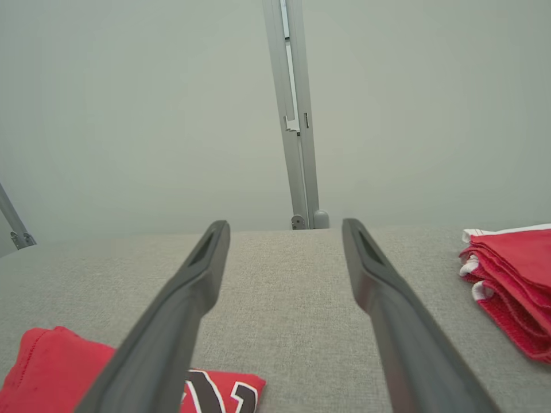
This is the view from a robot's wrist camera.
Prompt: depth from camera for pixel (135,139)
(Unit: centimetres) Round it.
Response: 76 centimetres

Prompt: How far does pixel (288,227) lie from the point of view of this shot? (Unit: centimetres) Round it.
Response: 80 centimetres

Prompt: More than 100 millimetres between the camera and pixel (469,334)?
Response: yep

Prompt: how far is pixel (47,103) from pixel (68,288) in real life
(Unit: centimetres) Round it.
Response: 64 centimetres

